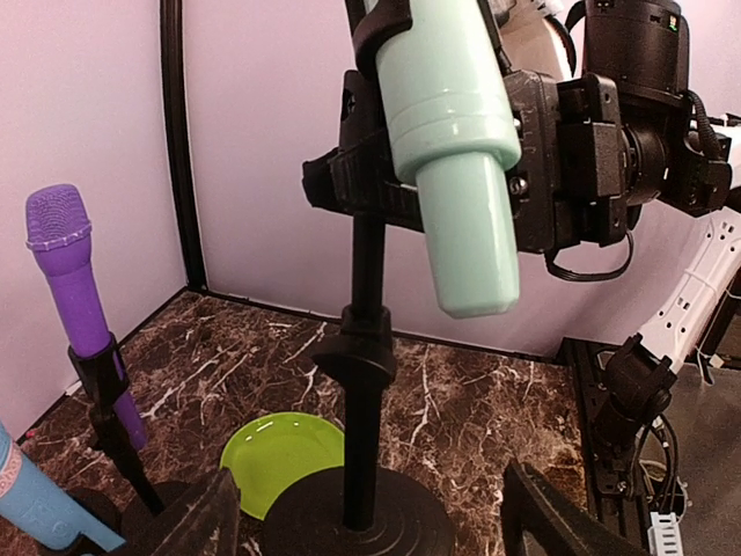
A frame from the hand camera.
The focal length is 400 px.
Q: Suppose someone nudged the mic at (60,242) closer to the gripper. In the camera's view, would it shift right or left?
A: right
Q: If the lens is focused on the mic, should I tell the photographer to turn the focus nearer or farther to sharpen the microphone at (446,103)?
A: nearer
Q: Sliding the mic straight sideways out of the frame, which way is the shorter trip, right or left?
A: left
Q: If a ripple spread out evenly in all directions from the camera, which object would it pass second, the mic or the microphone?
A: the mic
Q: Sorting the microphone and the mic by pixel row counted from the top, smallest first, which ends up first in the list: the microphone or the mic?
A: the microphone
